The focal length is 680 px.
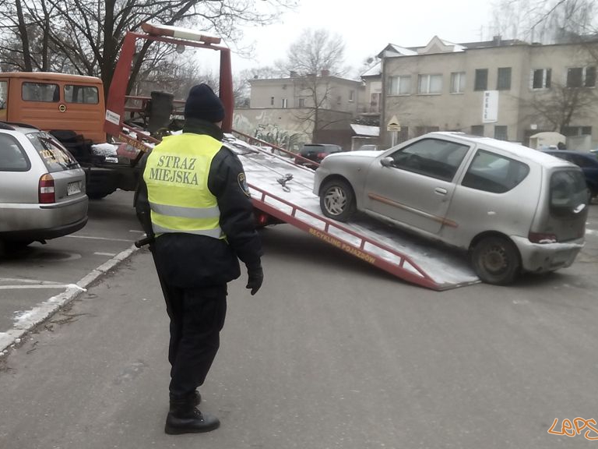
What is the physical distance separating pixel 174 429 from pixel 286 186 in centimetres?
734

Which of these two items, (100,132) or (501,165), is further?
(100,132)

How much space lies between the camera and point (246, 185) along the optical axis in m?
4.02

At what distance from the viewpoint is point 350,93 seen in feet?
226

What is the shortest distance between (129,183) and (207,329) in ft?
28.7

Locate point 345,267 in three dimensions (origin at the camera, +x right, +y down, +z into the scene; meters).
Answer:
(0.65, 0.60, 9.48)

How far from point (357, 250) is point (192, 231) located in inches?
200

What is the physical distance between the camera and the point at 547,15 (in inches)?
713

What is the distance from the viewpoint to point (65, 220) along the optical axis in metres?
8.52

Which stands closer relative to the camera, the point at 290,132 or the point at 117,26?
the point at 117,26

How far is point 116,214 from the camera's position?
13.9 m

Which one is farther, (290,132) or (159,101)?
(290,132)

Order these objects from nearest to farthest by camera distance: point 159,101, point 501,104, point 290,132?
point 159,101, point 501,104, point 290,132

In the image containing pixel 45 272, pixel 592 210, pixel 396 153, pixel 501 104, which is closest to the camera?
pixel 45 272

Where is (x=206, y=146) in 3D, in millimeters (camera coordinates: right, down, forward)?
(-525, -441, 3875)

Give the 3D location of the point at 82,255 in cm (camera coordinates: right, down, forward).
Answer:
(-296, 42, 931)

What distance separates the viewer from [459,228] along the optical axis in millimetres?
8791

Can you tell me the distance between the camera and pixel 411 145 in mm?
9523

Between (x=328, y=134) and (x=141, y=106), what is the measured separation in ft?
136

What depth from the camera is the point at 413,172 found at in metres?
9.34

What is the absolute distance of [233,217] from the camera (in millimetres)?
3822

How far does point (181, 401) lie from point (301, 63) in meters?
51.4

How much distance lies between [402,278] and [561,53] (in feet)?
119
